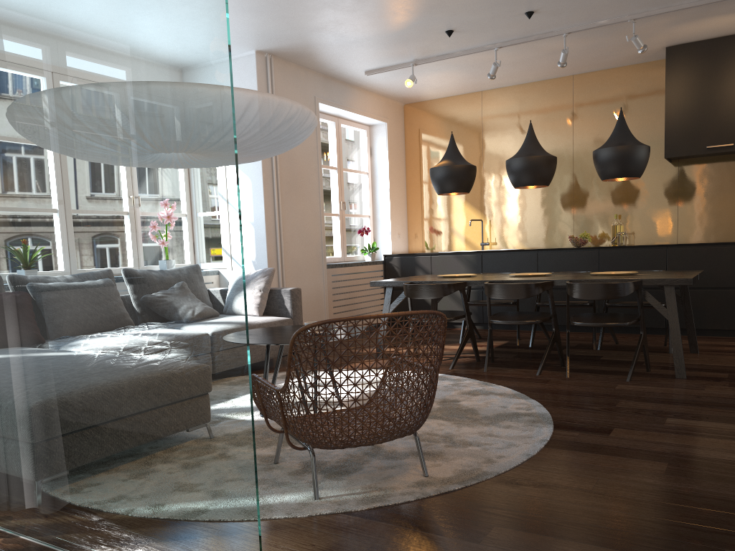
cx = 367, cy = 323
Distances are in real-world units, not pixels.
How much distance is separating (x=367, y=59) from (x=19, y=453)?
5.15 metres

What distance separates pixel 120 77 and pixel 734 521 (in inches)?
91.9

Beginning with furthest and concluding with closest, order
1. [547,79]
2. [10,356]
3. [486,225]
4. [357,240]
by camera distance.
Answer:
1. [357,240]
2. [486,225]
3. [547,79]
4. [10,356]

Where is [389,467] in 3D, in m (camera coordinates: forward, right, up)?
(2.76, 0.10, -0.63)

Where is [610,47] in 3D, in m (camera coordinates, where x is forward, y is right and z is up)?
(6.11, 2.34, 2.65)

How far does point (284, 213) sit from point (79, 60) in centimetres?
442

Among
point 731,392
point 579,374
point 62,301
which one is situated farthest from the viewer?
point 579,374

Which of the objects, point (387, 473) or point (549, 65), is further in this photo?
point (549, 65)

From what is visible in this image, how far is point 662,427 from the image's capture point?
126 inches

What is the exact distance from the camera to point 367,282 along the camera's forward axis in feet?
24.6

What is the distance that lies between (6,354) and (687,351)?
504cm

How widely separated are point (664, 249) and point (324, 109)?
3.79 m

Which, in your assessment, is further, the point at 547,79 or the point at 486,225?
the point at 486,225

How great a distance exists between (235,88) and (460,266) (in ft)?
16.1

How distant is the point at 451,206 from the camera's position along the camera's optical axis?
7.99 metres

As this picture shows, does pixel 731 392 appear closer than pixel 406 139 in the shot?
Yes

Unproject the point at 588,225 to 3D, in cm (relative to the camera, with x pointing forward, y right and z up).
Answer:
(715, 249, 110)

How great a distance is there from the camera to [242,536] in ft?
5.42

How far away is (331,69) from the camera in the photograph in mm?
6474

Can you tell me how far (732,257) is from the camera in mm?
5852

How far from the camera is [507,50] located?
6.06 metres

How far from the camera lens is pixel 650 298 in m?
4.42

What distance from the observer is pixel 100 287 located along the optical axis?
183 cm
